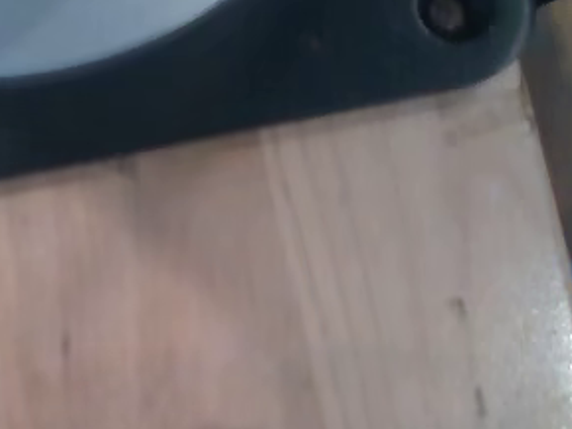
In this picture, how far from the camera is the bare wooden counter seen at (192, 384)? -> 18.3 cm.
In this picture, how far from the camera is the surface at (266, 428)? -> 18.5 cm.
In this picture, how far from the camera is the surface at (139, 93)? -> 16.1 cm.
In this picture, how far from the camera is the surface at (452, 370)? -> 19.1 cm.
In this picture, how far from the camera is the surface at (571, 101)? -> 107.7 cm.
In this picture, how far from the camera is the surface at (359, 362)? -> 18.8 cm.
